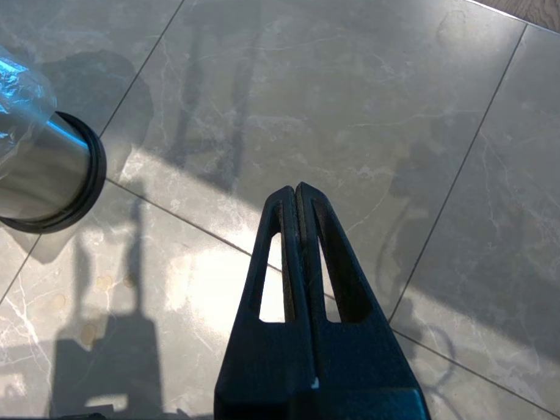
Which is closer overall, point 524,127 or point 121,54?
point 524,127

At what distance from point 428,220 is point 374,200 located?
91mm

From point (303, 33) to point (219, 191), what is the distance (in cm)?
32.8

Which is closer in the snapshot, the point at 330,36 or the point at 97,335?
the point at 97,335

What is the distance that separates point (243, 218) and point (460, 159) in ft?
1.227

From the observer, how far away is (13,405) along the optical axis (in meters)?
0.570

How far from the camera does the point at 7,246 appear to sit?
672mm

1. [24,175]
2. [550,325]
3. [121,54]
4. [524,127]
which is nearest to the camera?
[24,175]

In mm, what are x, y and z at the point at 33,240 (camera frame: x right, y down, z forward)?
(-435, 55, 672)

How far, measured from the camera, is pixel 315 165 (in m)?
0.673

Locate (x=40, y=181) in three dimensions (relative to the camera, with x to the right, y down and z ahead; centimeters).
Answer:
(-35.1, -4.1, 55.8)

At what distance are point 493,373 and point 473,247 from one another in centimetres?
19.2

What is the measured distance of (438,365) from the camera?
604mm

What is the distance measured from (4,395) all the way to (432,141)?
2.717ft

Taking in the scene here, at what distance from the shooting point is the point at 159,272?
2.135ft

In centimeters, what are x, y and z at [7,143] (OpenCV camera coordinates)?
(-31.6, -7.7, 44.0)

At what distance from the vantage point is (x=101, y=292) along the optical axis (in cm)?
64.9

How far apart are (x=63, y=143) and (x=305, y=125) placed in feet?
1.287

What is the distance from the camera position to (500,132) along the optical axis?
668 millimetres

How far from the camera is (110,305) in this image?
2.112ft

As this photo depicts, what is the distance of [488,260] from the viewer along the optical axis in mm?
630

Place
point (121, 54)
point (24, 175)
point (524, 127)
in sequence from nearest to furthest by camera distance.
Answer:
point (24, 175)
point (524, 127)
point (121, 54)
